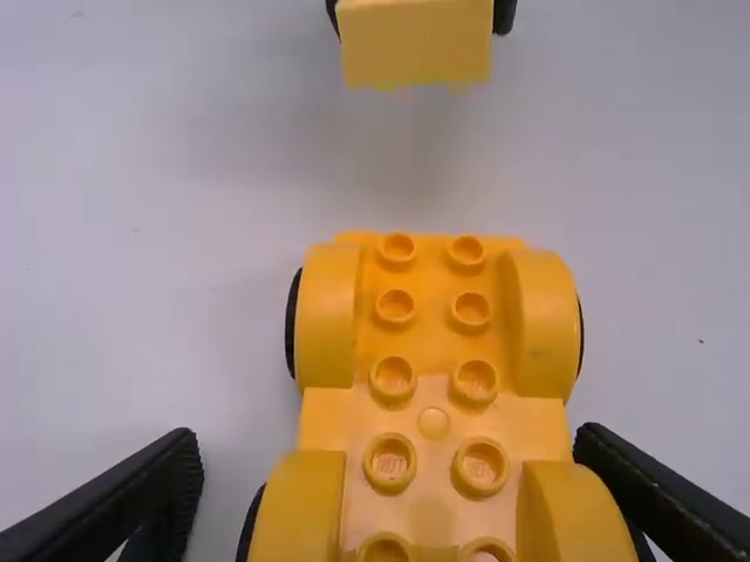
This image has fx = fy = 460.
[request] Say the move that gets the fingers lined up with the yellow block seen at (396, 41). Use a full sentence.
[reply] Aiming the tool tip at the yellow block seen at (396, 41) without moving forward requires 0.1 in right and 3.0 in up.
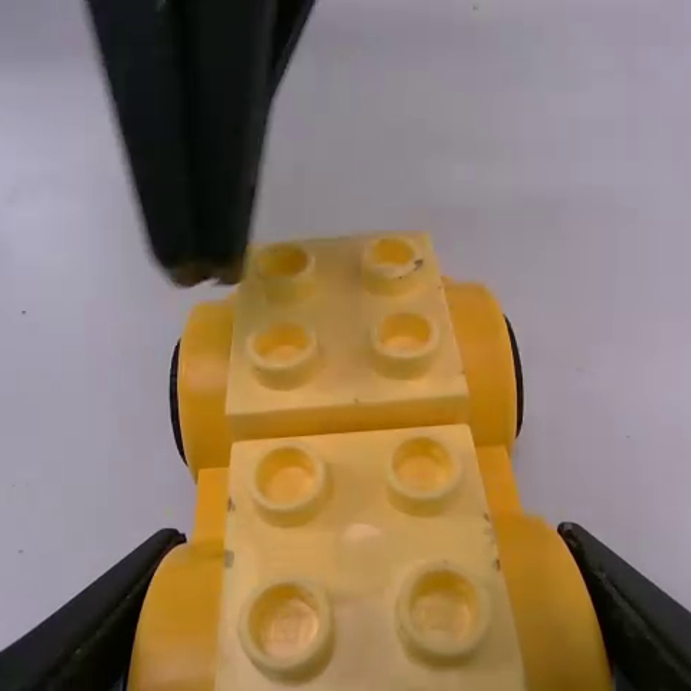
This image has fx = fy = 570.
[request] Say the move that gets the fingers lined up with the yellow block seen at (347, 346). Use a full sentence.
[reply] Aiming the tool tip at the yellow block seen at (347, 346) without moving forward requires 0.1 in left and 1.6 in up.
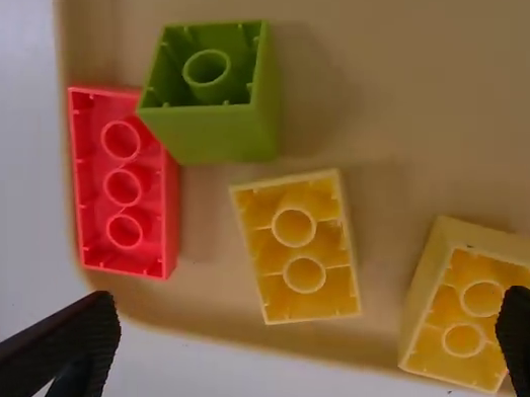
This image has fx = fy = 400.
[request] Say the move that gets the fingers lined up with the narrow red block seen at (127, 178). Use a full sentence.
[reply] Aiming the tool tip at the narrow red block seen at (127, 178) without moving forward requires 2.5 in left and 0.3 in up.
